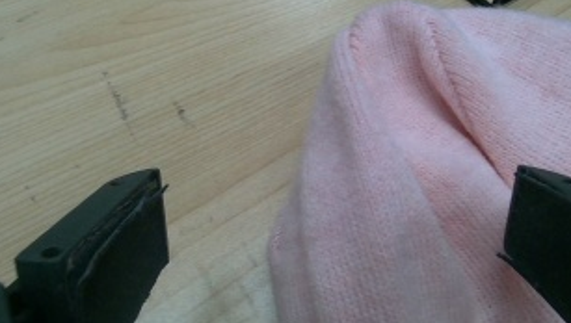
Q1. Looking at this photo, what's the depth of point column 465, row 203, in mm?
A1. 97 millimetres

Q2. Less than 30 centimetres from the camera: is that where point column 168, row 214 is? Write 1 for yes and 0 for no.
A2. 1

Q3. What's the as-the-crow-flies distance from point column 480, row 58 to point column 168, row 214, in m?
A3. 0.120 metres

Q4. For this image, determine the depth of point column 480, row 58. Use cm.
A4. 12.7 centimetres

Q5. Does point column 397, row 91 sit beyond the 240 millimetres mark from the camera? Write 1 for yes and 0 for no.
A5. 0

